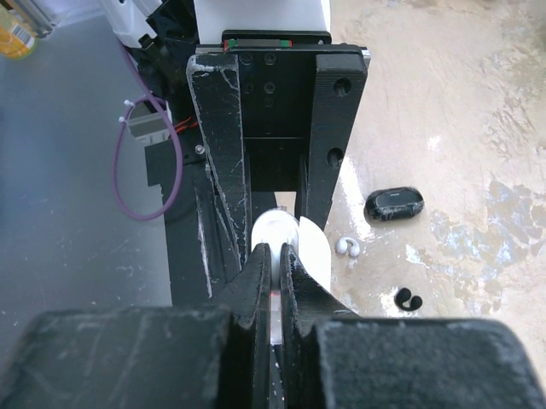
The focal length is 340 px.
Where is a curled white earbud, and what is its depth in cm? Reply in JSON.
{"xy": [342, 246], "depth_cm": 39.8}
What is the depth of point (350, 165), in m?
0.439
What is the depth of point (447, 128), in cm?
44.0
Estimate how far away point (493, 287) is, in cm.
36.6
